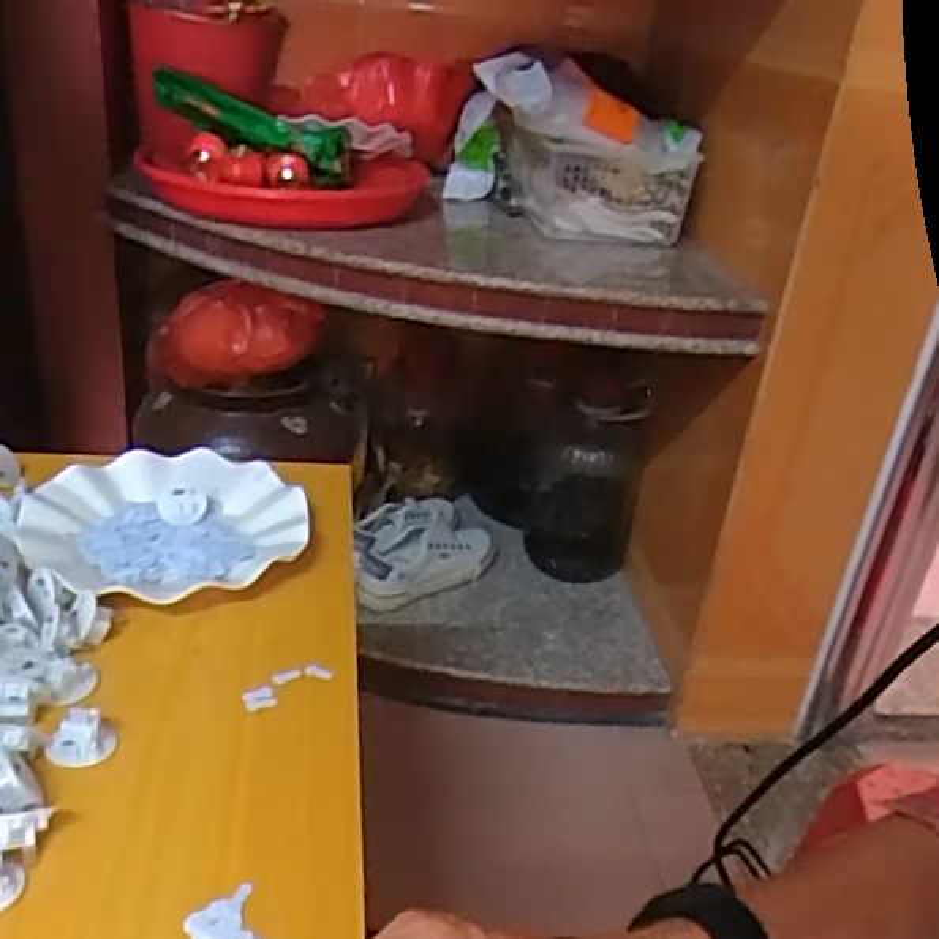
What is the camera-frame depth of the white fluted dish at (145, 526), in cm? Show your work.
Edge pixels: (13, 532), (311, 524)
True size across the view ≈ 20.5 cm
Apparent size = √((311 − 13)² + (532 − 524)²) = 298 px
Focal length ≈ 960 px
Depth = focal length × true size ÷ apparent size = 960 × 20.5 ÷ 298 = 66.0 cm
